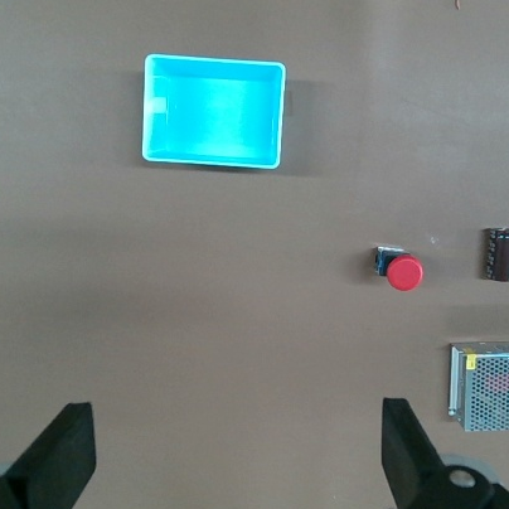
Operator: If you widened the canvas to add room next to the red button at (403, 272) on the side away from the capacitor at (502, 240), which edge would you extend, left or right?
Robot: left
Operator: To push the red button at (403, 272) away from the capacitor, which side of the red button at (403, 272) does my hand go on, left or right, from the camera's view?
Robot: right
